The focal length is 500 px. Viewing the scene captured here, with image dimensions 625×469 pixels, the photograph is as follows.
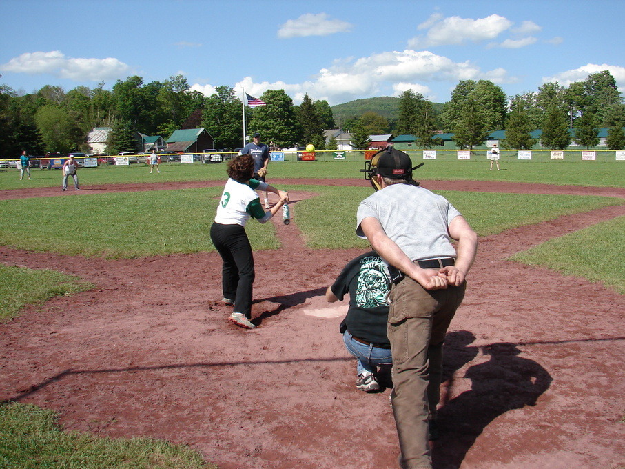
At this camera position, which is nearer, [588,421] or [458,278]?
[458,278]

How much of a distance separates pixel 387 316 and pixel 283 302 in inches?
122

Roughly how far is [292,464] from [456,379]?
1805mm

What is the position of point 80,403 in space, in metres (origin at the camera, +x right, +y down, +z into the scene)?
(-1.80, 1.31, 3.86)

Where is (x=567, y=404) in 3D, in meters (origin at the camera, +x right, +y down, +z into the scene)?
(1.96, 1.30, 3.81)

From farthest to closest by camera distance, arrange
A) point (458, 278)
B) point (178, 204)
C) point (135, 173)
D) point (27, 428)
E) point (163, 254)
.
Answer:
point (135, 173) → point (178, 204) → point (163, 254) → point (27, 428) → point (458, 278)

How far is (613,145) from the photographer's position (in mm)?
54969

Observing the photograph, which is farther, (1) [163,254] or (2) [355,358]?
(1) [163,254]

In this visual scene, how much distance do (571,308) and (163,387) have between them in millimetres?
4788

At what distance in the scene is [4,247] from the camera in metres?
10.3

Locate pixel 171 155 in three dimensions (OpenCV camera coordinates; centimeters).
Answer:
(-1543, -866, 5456)

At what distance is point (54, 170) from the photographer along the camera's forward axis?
45.5 m

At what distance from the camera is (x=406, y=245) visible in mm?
3025

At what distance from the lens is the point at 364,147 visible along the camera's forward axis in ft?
243

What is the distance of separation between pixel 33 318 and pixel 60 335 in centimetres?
81

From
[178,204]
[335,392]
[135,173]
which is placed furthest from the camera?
[135,173]

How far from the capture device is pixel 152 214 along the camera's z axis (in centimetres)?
1421

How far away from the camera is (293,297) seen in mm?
6789

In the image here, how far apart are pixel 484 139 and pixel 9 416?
8119 centimetres

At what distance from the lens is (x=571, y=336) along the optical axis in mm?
5141

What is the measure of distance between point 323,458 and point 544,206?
13.6 meters

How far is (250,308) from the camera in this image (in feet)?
19.0
